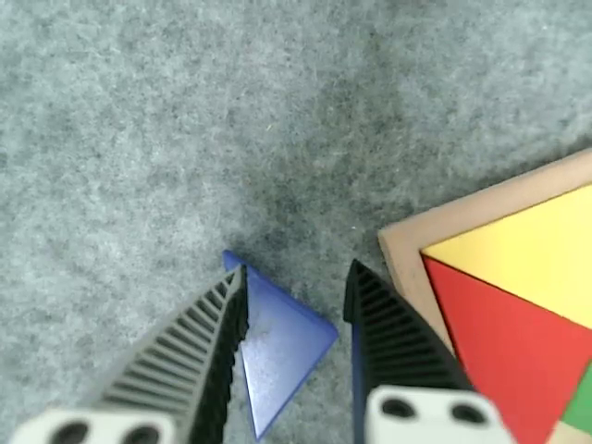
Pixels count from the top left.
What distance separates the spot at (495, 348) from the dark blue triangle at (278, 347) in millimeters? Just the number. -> 72
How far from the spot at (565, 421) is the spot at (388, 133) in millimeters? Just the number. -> 115
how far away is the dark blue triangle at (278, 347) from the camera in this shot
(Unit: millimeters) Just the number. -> 133
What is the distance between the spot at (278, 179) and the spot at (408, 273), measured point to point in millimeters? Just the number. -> 54
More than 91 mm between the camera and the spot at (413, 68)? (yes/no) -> yes
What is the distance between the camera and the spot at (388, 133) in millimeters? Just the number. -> 144
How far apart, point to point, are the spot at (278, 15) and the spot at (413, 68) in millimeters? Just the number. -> 48
